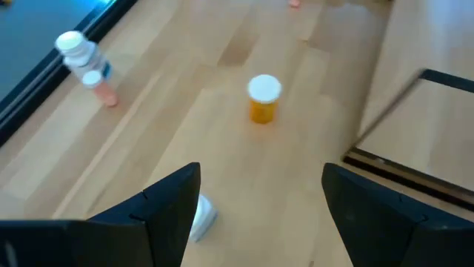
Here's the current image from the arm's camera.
If the robot shifts sideways to the camera's left, does it go away from or toward the white bottle at x=84, y=59?
Toward.

If x were measured rightward from the left edge, which of the white bottle at x=84, y=59 and the image centre would have the higher x, the object or the centre?
The centre.

